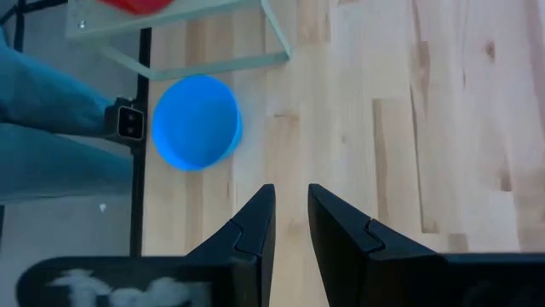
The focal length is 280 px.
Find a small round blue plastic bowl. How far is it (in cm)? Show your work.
Location: (197, 120)
Endpoints: (155, 143), (236, 103)
Span in pixels = sqrt((236 - 155)^2 + (143 - 103)^2) = 90 px
Actual span: about 11.6 cm
Distance from the camera = focal length * actual span / span in pixels = 280 * 11.6 / 90 = 36.1 cm
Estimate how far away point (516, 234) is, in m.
0.276
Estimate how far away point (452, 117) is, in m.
0.305
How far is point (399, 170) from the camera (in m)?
0.313
